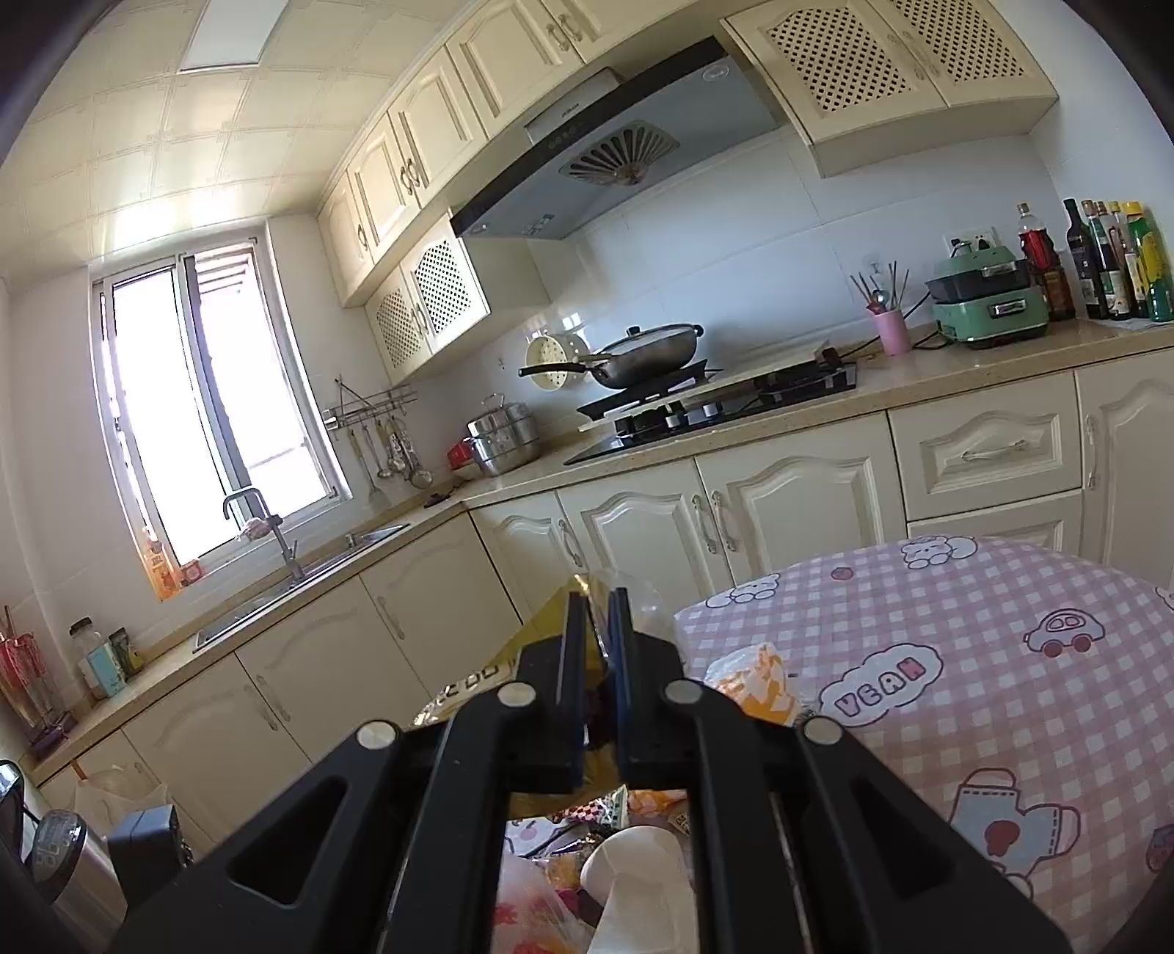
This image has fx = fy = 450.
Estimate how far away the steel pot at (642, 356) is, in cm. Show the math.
Real span ~ 12.6 cm
Edges: (608, 345), (624, 389)
Apparent span = sqrt((624 - 608)**2 + (389 - 345)**2) = 47 px
Distance from the camera = focal length * real span / apparent span = 450 * 12.6 / 47 = 120.6 cm
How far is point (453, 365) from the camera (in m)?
1.986
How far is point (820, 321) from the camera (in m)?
1.130
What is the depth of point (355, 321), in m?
1.763
